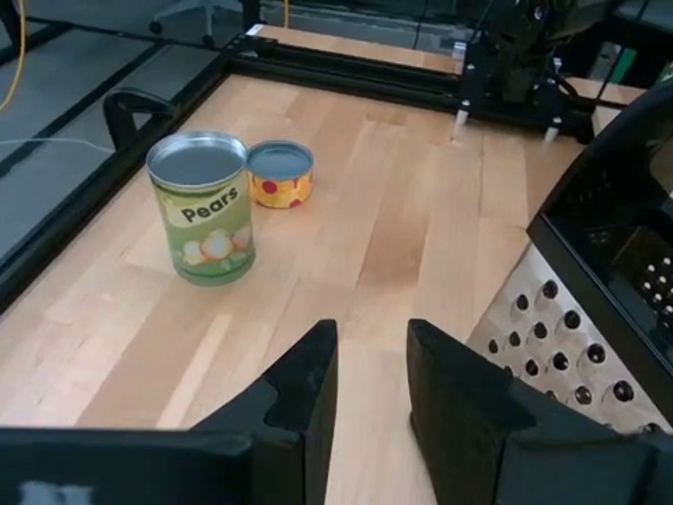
### The spot at column 648, row 152 nearer to the lens than the spot at column 140, row 263?
yep

### Could you work out the distance between the spot at column 51, row 38 and the spot at column 394, row 459?
roughly 302.7 cm

### I'm trying to figure out if the spot at column 142, row 169 or the spot at column 564, row 366 is closer to the camera. Which?
the spot at column 564, row 366

